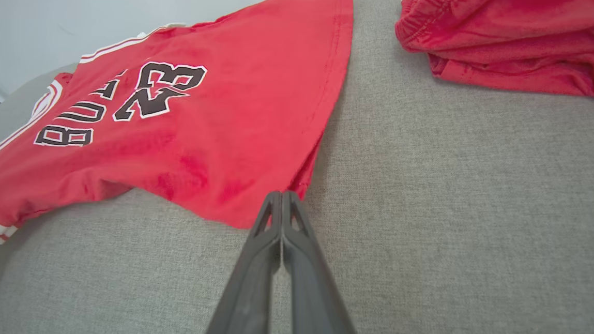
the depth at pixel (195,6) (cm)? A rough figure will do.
about 50 cm
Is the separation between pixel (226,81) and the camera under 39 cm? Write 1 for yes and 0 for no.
1
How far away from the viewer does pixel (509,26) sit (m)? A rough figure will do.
about 0.14 m
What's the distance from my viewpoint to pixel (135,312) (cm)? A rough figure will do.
about 14 cm
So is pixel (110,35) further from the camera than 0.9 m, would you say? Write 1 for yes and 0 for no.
0
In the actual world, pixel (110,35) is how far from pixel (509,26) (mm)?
about 734 mm
